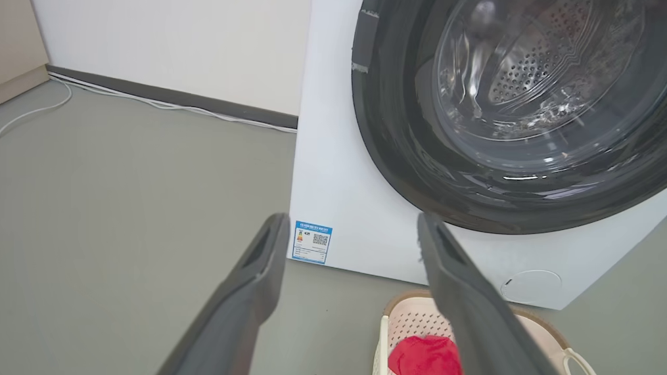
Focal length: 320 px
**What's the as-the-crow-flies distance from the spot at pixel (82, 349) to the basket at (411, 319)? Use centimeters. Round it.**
54 cm

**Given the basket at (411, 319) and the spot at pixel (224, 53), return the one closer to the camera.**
the basket at (411, 319)

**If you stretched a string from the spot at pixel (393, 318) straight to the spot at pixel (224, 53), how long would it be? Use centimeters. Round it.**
95 cm

